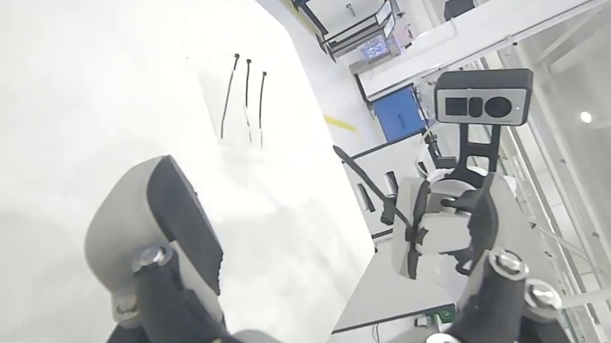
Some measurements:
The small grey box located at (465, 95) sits 24.8 centimetres from the camera.
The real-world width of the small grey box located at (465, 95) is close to 4.3 centimetres.
